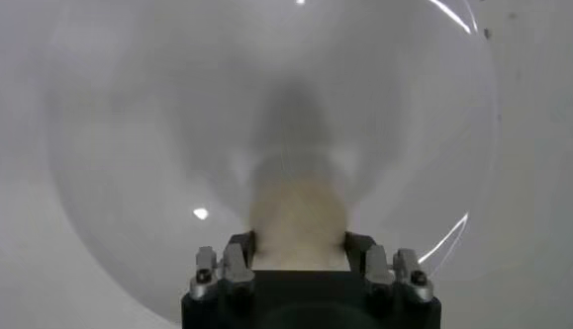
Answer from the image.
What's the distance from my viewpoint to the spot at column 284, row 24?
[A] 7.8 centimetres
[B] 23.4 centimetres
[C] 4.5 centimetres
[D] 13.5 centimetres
B
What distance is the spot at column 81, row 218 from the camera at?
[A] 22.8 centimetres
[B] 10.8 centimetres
A
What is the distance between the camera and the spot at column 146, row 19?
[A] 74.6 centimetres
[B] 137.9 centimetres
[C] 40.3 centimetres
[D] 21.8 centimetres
D
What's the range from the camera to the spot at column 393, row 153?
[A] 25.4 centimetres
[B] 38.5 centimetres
A
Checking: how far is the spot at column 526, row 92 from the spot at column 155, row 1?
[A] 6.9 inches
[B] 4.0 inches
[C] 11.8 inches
C
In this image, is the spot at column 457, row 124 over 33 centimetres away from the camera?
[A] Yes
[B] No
B
